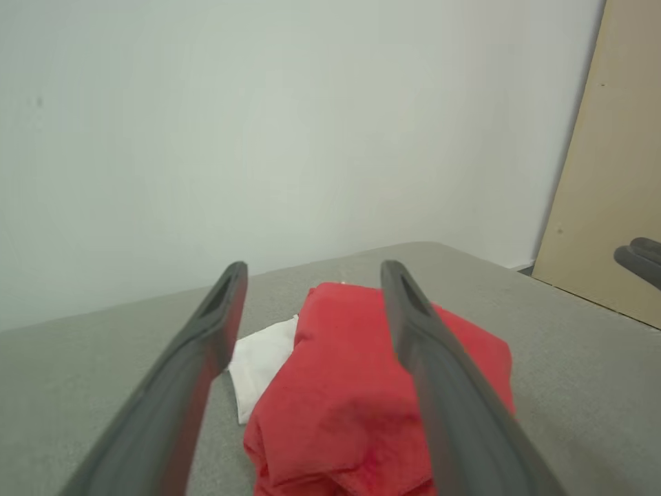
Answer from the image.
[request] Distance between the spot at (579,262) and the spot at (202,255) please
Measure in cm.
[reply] 134.7
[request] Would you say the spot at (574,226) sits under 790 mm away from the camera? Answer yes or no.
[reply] no
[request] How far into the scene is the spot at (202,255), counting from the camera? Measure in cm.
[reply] 61.7
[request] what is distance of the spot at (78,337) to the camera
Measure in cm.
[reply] 32.7
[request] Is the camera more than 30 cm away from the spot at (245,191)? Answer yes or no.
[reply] yes
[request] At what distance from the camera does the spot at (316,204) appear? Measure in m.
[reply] 0.727
